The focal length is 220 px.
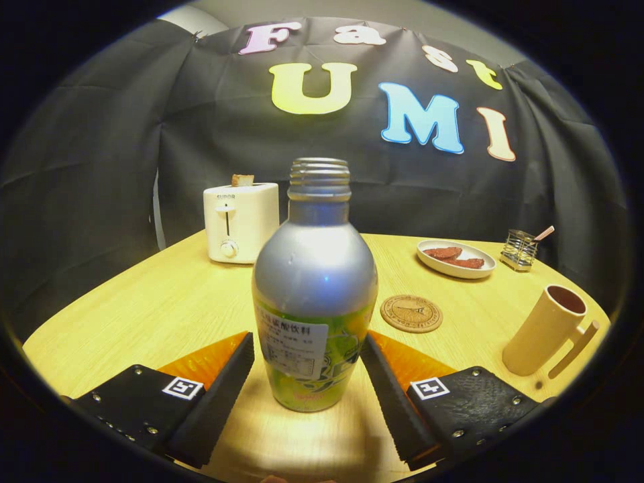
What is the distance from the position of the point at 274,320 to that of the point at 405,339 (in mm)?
195

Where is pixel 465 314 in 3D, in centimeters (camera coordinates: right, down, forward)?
(21.1, 11.9, 25.3)

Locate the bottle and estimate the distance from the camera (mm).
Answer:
[314,288], 84 mm

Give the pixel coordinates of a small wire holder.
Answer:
(519,249)

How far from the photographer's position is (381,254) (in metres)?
0.49

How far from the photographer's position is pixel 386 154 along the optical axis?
2.122 feet

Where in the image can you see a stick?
[544, 233]

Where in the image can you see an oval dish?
(455, 259)

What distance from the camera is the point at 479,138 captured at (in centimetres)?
60.7

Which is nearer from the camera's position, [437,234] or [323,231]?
[323,231]

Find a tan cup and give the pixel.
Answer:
(545, 330)

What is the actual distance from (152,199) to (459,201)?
1.17 metres

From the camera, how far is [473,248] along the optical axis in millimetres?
478

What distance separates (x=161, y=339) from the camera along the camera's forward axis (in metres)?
0.18

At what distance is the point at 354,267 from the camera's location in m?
0.09

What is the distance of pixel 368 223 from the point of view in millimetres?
714

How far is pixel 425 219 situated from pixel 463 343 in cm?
59.8

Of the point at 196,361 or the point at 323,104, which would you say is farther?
the point at 323,104

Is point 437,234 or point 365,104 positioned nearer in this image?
point 365,104

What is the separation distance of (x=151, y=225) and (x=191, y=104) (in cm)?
57.2

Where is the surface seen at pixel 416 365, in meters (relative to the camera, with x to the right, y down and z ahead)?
(0.053, 0.076, 0.093)

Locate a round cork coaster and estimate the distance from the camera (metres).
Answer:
(411,313), 0.260 metres

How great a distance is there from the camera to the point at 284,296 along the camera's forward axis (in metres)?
0.09
